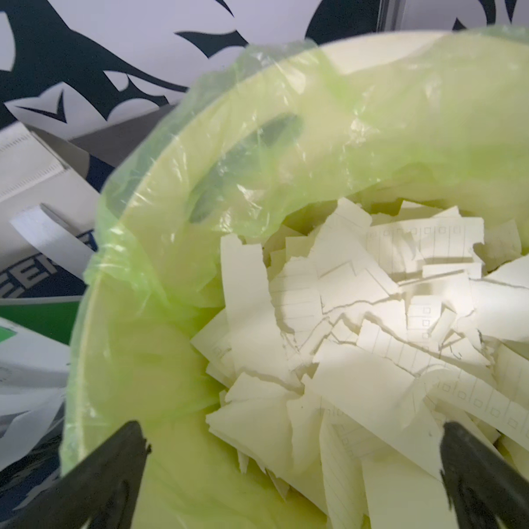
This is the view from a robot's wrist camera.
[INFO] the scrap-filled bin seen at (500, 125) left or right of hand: right
